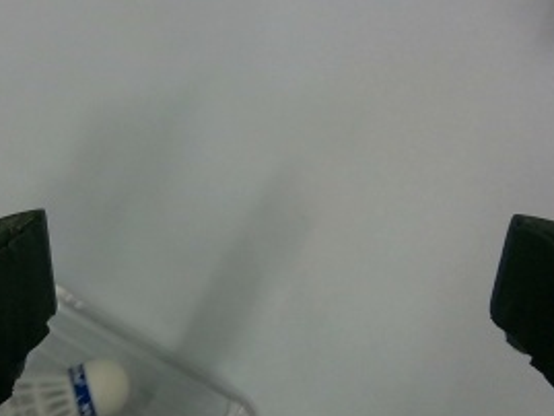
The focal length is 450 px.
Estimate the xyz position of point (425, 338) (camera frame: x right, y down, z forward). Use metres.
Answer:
(0.074, 0.067, 0.235)

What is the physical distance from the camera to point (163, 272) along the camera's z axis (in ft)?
0.734

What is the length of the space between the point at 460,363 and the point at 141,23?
0.259m

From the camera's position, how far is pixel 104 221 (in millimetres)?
226

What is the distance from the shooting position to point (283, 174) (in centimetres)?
24.9

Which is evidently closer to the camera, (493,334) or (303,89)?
(493,334)

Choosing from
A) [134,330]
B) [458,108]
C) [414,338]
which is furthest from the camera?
[458,108]

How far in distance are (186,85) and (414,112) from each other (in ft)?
0.444

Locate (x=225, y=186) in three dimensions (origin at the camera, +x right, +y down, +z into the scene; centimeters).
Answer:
(-2.9, -1.2, 24.2)

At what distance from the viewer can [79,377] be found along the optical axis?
0.584 ft

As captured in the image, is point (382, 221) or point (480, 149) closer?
point (382, 221)

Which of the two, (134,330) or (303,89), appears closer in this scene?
(134,330)

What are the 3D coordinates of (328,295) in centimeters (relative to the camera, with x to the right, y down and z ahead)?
(2.6, 4.5, 23.4)

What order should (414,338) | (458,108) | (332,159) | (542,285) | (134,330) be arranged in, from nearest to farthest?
1. (542,285)
2. (134,330)
3. (414,338)
4. (332,159)
5. (458,108)

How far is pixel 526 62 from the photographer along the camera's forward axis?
0.296 m

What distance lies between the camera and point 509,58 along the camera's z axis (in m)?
0.296

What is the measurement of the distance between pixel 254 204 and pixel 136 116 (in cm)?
8.3

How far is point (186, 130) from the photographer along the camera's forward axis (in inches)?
9.77

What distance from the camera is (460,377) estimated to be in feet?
0.760

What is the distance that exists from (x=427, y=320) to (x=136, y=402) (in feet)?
0.494

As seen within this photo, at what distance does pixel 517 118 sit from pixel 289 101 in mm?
138

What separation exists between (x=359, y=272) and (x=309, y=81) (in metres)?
0.115

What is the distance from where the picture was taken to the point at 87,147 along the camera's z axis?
0.236m
